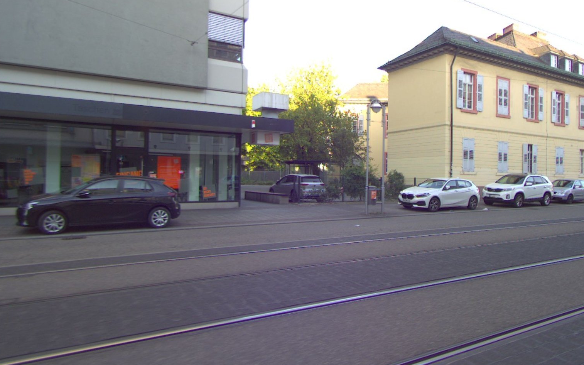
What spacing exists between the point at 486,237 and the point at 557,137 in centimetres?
2610

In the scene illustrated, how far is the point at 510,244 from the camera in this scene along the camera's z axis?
731 cm

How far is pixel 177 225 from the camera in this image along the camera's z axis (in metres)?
11.3

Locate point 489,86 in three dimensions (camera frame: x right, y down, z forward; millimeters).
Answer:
(13124, -6137, 24170)

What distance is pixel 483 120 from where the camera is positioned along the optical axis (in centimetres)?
2394

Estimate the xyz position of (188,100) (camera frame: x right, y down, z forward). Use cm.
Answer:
(-424, -324, 1591)

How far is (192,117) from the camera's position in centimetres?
1409

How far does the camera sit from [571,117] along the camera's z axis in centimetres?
2892

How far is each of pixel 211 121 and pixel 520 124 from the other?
73.5 feet

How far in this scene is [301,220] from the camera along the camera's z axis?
12.5 m

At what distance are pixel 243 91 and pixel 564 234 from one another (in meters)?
13.0

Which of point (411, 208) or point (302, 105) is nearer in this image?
point (411, 208)

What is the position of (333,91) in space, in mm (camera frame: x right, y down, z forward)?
(4283, -8916, 38286)

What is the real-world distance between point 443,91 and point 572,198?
35.5 feet

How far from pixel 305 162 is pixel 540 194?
23.2 metres

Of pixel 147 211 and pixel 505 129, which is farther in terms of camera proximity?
pixel 505 129

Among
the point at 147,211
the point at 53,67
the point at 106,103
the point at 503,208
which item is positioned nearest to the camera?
the point at 147,211

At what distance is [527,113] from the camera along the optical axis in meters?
26.5

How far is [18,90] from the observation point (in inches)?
530

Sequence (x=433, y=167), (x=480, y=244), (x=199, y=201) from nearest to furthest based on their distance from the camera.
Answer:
(x=480, y=244)
(x=199, y=201)
(x=433, y=167)

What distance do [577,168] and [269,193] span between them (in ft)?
88.0

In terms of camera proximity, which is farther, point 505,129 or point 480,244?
point 505,129

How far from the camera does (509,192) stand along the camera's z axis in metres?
18.8
